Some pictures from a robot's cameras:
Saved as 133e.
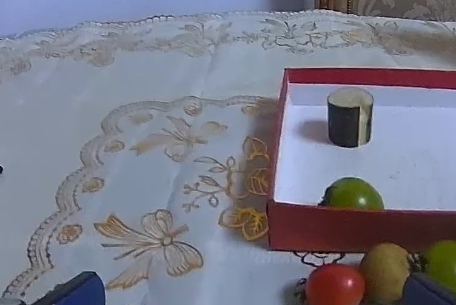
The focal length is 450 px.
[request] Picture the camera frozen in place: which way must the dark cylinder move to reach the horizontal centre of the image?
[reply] Left
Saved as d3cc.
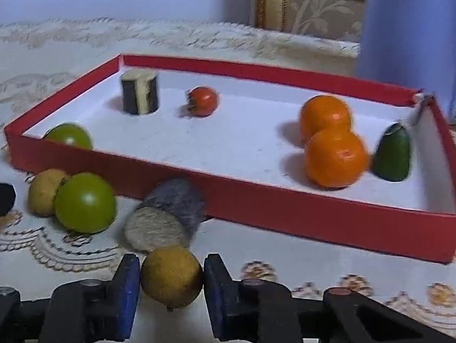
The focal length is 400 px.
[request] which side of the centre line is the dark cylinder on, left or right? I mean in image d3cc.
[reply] Left
